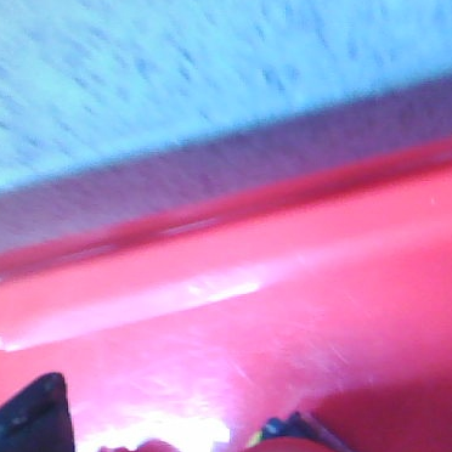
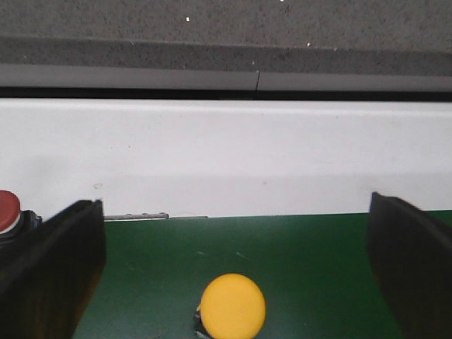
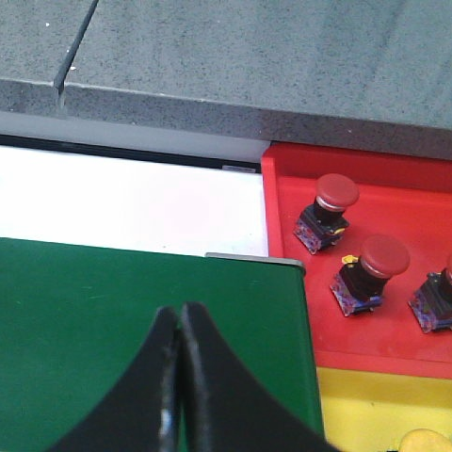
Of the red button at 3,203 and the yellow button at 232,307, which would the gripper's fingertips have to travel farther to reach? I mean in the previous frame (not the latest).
The red button.

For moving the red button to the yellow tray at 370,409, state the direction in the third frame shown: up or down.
Down.

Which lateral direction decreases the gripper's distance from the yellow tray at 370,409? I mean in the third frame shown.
Right.

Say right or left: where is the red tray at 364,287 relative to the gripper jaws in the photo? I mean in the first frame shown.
Right.

